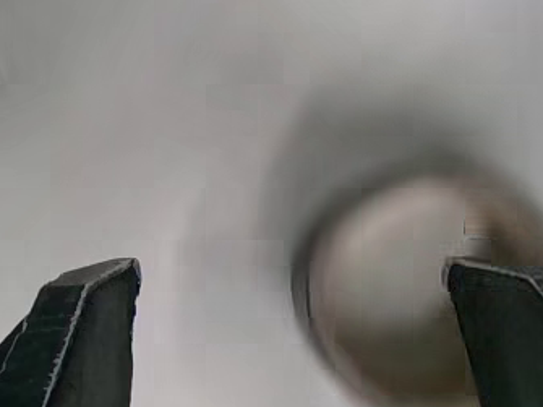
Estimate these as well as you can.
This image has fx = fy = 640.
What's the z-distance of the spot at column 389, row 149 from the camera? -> 0.133 metres
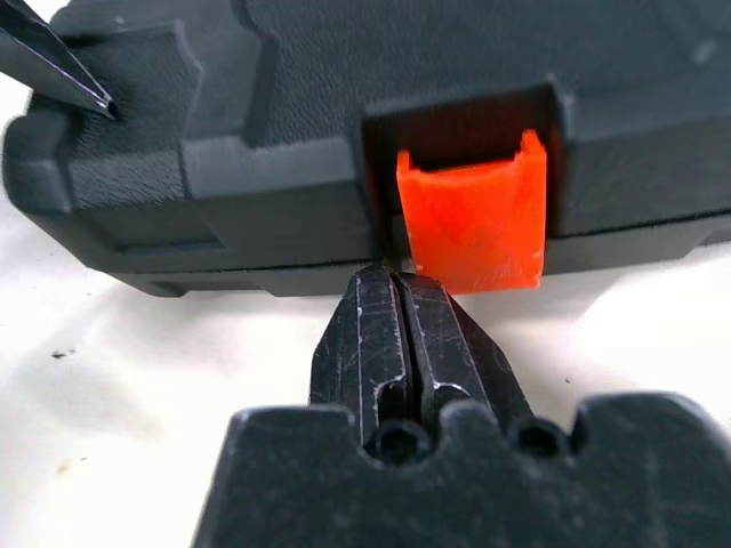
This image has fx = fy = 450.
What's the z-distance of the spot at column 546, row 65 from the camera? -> 0.081 metres
